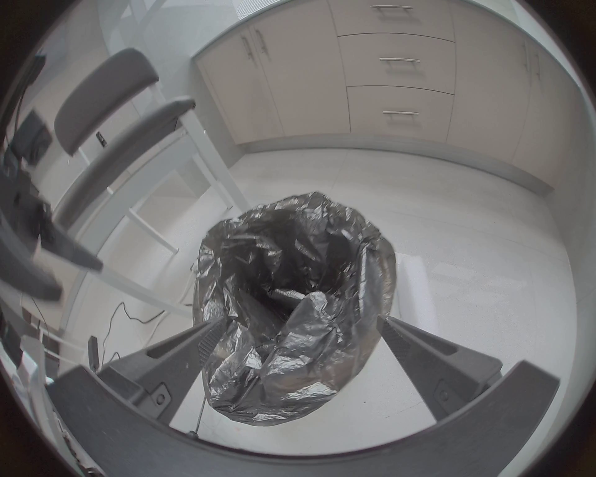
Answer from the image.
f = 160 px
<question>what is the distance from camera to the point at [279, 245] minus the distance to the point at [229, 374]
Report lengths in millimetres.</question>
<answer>124 millimetres</answer>
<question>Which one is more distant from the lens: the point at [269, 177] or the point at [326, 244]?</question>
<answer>the point at [269, 177]</answer>
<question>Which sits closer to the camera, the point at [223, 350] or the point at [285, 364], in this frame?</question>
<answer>the point at [285, 364]</answer>
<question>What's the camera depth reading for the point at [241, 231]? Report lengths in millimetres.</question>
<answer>229 millimetres</answer>
